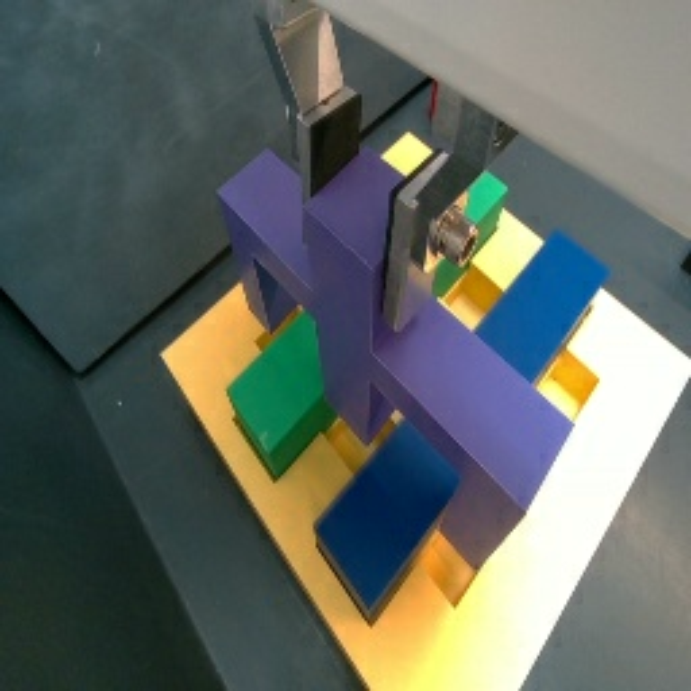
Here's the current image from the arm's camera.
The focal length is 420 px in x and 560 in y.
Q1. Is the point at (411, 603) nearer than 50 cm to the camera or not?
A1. Yes

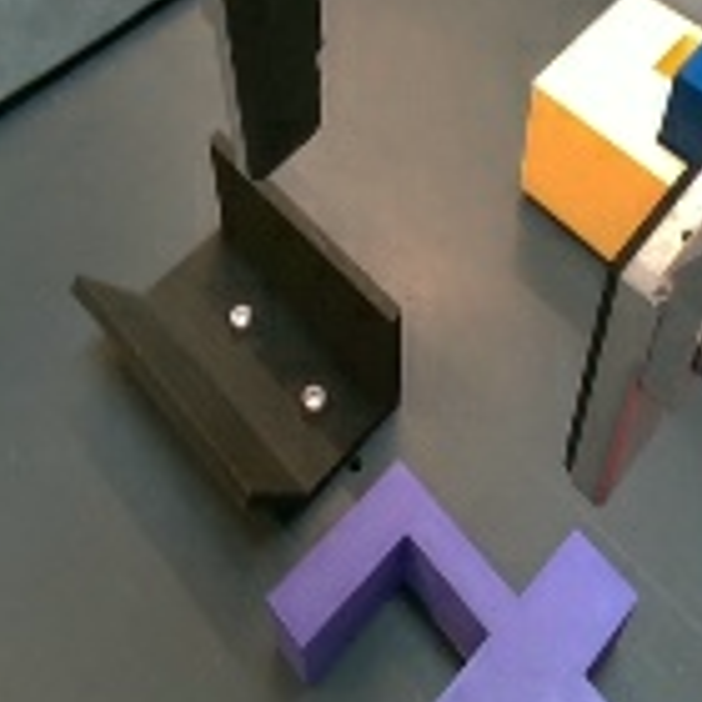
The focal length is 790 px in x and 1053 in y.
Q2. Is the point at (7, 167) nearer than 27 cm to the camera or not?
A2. No

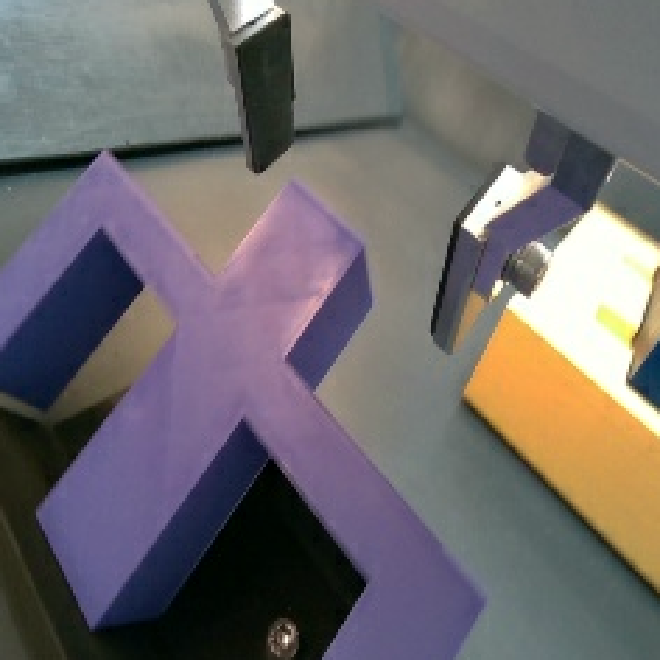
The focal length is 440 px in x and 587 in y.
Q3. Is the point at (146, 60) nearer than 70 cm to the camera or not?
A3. Yes

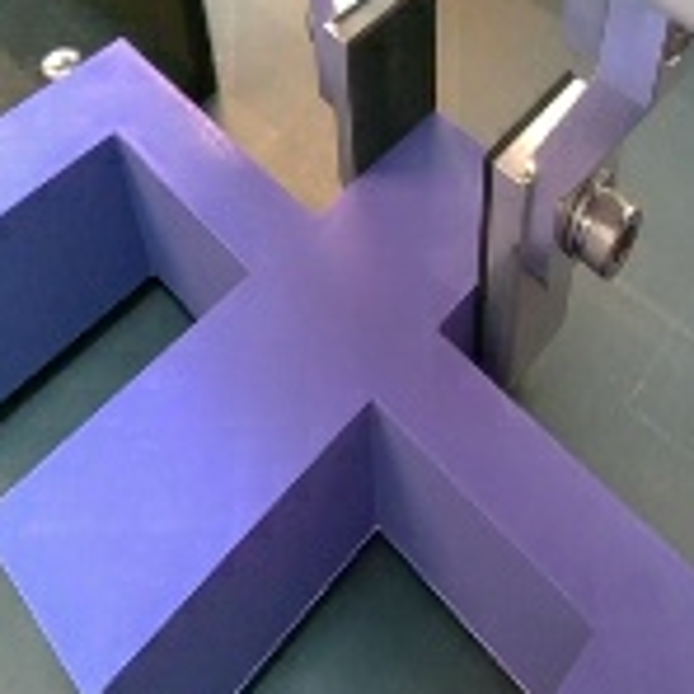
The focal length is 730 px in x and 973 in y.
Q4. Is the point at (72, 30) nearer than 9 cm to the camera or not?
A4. No

